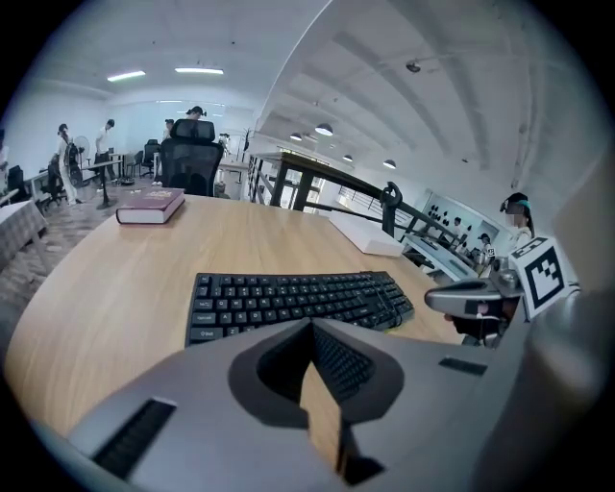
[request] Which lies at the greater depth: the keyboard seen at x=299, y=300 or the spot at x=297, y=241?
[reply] the spot at x=297, y=241
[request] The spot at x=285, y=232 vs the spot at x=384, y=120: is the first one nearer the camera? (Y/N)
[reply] Y
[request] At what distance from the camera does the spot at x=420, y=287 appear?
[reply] approximately 0.420 m
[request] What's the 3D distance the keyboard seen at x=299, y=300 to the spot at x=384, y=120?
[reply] approximately 5.699 m
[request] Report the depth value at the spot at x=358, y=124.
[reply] approximately 4.137 m
